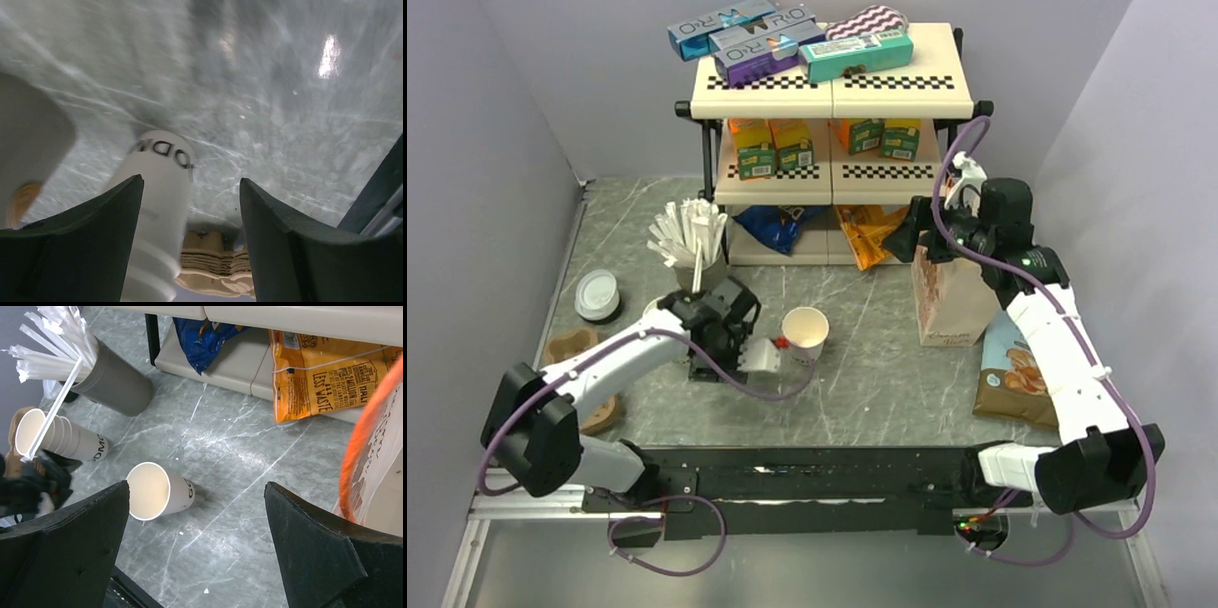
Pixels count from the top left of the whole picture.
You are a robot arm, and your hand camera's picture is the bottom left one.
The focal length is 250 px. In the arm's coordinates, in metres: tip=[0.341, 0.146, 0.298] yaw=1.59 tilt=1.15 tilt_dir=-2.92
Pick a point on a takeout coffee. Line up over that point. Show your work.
Takeout coffee: at (158, 489)
Going straight down, the gripper lands at: (276, 503)
Error right in the image ≈ -0.180 m
Error up in the image ≈ 0.023 m
Image right, in the arm's axes = (cos(yaw), sin(yaw)) = (cos(1.59), sin(1.59)) = (-0.019, 1.000)
Image up, in the arm's axes = (-sin(yaw), cos(yaw)) = (-1.000, -0.019)
Move = error right × image right + error up × image up = -0.180 × (-0.019, 1.000) + 0.023 × (-1.000, -0.019) = (-0.020, -0.180) m
Goal = tip + move = (0.341, 0.146) + (-0.020, -0.180) = (0.321, -0.034) m
Distance to move = √((-0.020)² + (-0.180)²) = 0.181 m
Lined up before moving (within 0.02 m)? 0.181 ≥ 0.02, so no
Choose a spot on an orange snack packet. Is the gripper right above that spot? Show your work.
Orange snack packet: at (321, 366)
Going straight down, the gripper lands at: (276, 503)
Error right in the image ≈ 0.087 m
Error up in the image ≈ 0.192 m
Image right, in the arm's axes = (cos(yaw), sin(yaw)) = (cos(1.59), sin(1.59)) = (-0.019, 1.000)
Image up, in the arm's axes = (-sin(yaw), cos(yaw)) = (-1.000, -0.019)
Move = error right × image right + error up × image up = 0.087 × (-0.019, 1.000) + 0.192 × (-1.000, -0.019) = (-0.194, 0.083) m
Goal = tip + move = (0.341, 0.146) + (-0.194, 0.083) = (0.147, 0.229) m
Distance to move = √((-0.194)² + 0.083²) = 0.211 m
Lined up (within 0.02 m)? 0.211 ≥ 0.02, so no
